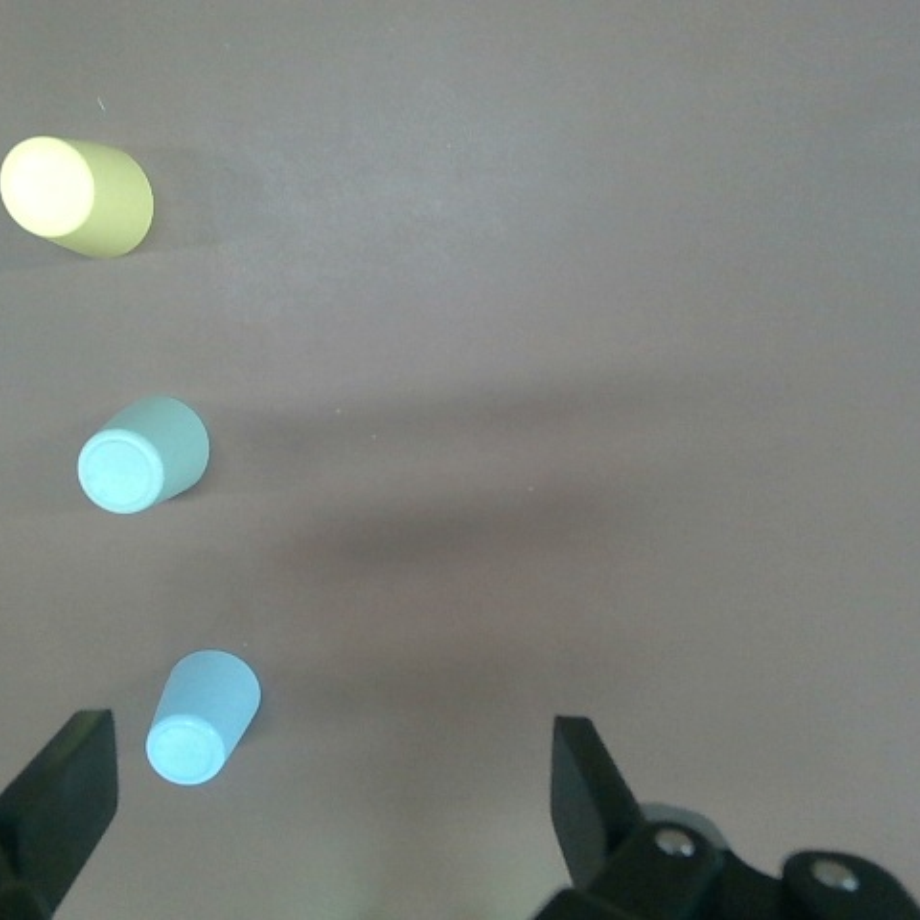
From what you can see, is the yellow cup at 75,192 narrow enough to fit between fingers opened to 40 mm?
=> no
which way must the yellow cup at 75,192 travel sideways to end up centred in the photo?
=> right
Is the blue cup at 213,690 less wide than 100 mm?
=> yes
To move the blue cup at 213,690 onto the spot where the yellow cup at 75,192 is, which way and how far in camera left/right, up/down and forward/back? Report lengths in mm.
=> 53 to the left, 331 up, 120 back
